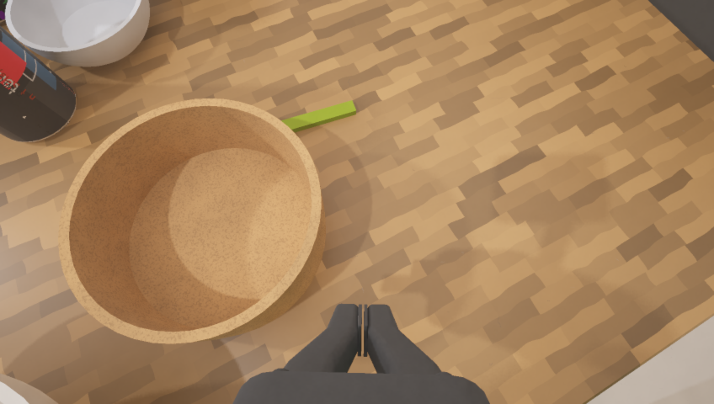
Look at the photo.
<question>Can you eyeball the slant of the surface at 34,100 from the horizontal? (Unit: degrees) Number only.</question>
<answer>90</answer>
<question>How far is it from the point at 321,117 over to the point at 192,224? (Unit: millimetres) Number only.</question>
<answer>111</answer>
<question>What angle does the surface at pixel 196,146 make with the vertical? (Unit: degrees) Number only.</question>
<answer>2</answer>
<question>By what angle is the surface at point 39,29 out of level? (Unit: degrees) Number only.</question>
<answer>60</answer>
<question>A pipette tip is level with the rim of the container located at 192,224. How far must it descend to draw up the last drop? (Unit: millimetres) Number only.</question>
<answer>47</answer>
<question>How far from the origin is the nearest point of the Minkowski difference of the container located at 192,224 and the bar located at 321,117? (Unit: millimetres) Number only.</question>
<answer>12</answer>
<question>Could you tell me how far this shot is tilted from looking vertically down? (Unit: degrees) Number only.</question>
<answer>20</answer>
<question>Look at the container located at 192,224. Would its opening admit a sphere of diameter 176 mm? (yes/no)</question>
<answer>no</answer>
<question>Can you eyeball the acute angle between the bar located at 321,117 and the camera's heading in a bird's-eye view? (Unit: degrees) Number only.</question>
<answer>68</answer>
